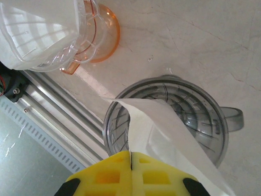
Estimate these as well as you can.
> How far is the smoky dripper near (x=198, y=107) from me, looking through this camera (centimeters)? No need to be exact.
14 centimeters
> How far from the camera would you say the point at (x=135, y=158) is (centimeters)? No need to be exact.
8 centimeters
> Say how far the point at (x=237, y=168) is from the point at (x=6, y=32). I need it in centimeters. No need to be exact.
43 centimeters
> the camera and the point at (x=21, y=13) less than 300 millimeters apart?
Yes
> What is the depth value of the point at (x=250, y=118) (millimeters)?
302 millimeters
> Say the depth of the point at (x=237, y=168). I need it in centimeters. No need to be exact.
33 centimeters
